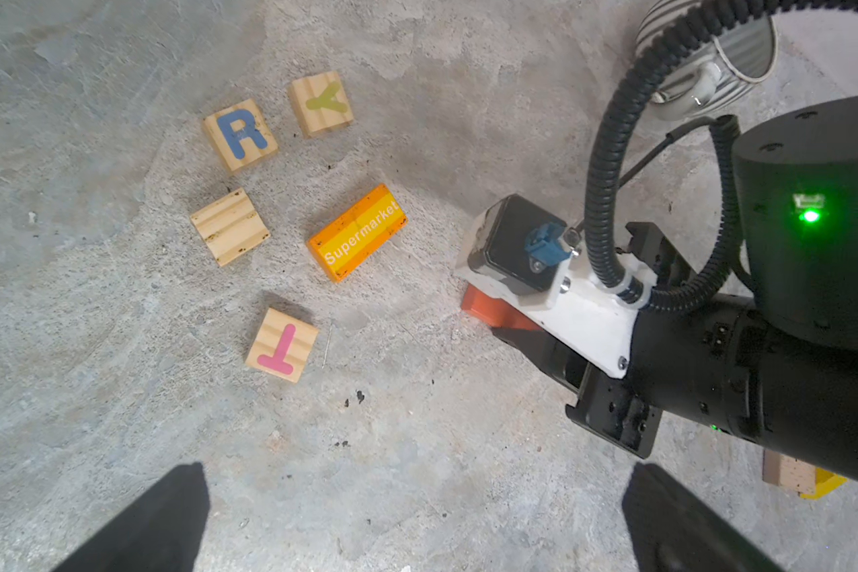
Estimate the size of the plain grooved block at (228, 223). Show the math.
Physical size ≈ 2.9 cm
Opposite edges: (215, 202), (245, 251)
Size in the image = √((245 − 215)² + (251 − 202)²) = 57 px
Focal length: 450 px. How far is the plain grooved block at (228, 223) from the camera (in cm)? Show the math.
Distance from the camera = focal length × physical size / size in the image = 450 × 2.9 / 57 = 22.9 cm
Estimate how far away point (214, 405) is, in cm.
24.0
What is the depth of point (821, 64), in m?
0.574
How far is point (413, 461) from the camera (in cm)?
28.3
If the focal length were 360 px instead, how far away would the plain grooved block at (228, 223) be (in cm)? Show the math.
Distance from the camera = focal length × physical size / size in the image = 360 × 2.9 / 57 = 18.3 cm
